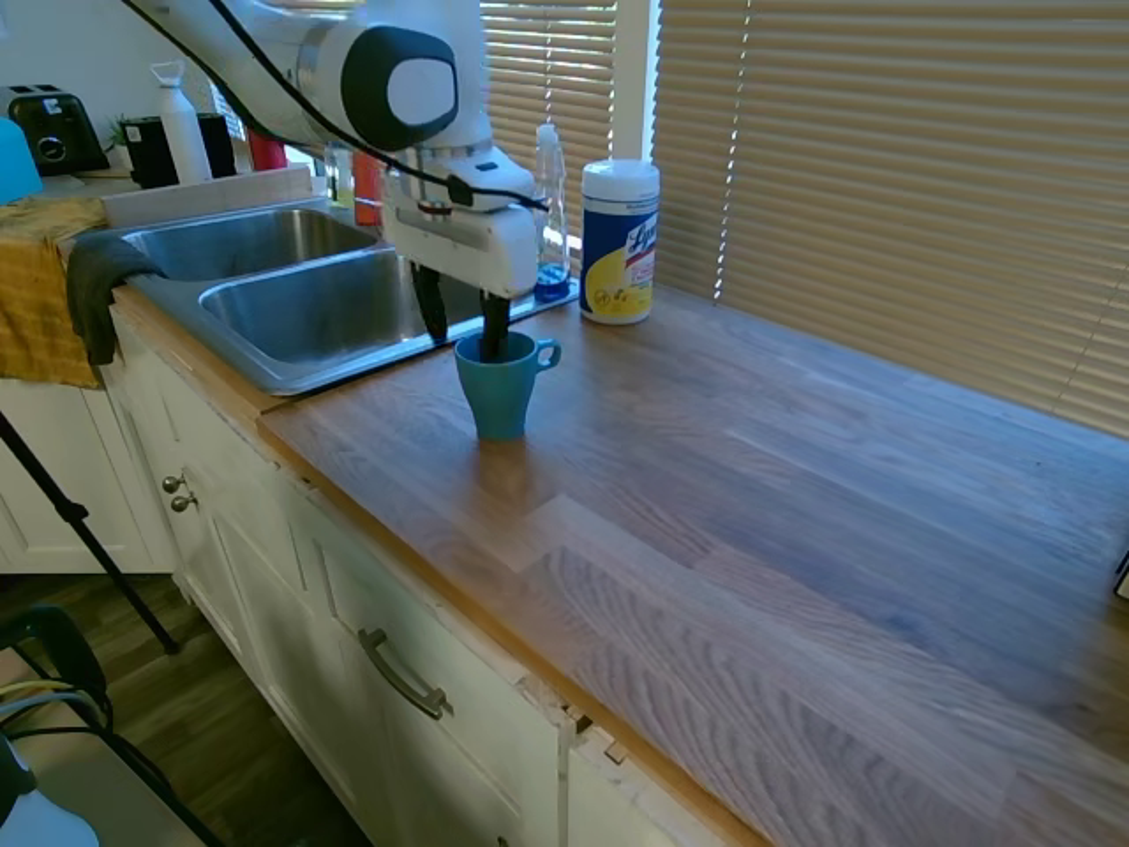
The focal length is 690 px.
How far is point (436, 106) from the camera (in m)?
0.526
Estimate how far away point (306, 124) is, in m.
0.524
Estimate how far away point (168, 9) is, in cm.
46.5
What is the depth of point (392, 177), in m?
0.696
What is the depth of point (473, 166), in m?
0.593
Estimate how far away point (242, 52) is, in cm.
51.8
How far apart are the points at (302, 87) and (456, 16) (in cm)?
13.4
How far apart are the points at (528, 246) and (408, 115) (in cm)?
14.9
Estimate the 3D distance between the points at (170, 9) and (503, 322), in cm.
34.8
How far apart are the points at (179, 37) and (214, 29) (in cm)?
2.5
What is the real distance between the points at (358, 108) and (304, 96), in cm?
4.9
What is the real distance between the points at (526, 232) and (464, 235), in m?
0.065
